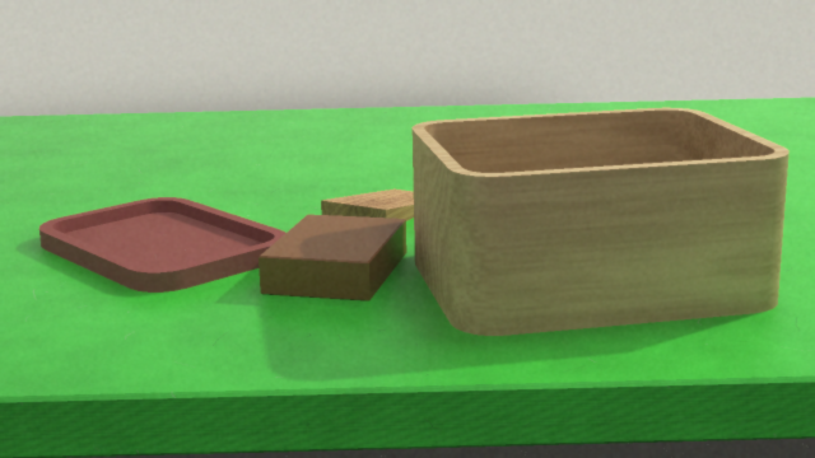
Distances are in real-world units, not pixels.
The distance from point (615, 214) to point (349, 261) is 14.1 cm.
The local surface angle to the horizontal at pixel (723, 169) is 90 degrees.
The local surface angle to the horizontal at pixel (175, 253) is 0 degrees.
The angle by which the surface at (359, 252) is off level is 0 degrees.
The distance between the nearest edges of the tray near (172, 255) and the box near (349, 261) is 0.7 cm.
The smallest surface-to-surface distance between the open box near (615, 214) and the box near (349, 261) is 0.8 cm.
